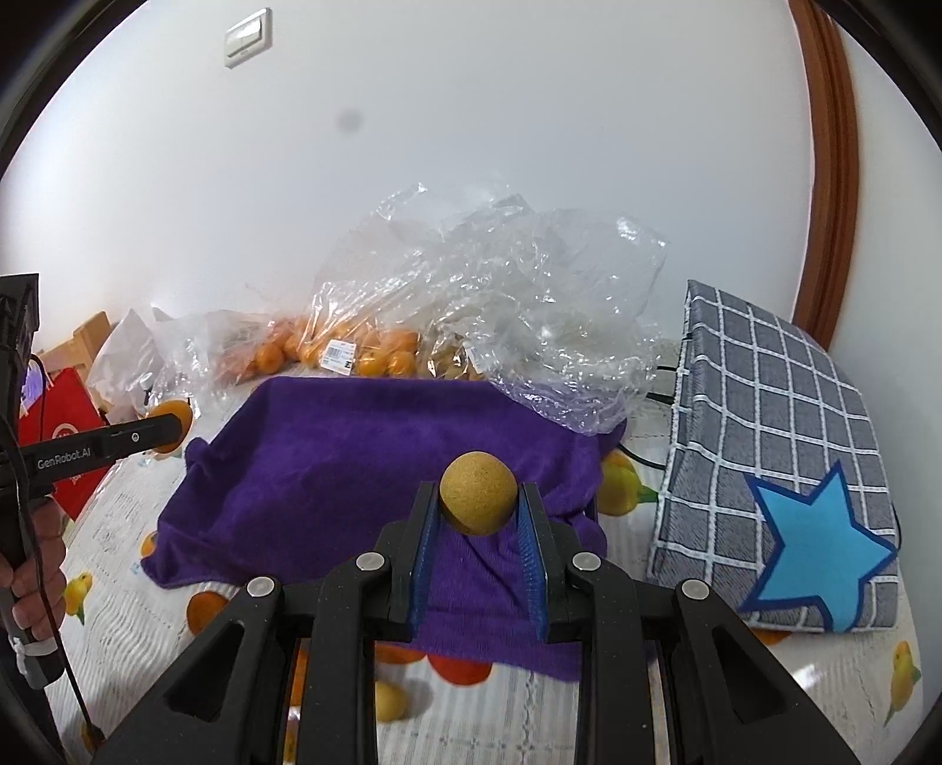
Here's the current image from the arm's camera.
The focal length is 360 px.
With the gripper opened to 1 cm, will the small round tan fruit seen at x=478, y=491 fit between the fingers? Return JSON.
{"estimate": false}
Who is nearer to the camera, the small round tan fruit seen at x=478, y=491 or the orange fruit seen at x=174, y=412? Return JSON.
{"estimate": "small round tan fruit"}
